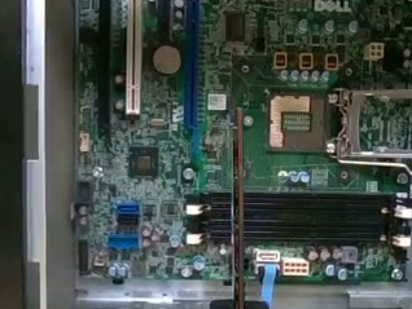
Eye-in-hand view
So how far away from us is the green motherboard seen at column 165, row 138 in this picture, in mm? 373 millimetres
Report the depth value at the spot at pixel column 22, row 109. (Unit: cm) 21.8 centimetres
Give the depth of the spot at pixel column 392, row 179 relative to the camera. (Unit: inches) 14.8 inches
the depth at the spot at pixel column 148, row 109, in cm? 37.2 centimetres
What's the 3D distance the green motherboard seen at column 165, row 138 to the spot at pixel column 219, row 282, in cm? 11.7 centimetres
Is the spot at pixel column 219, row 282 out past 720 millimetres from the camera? No
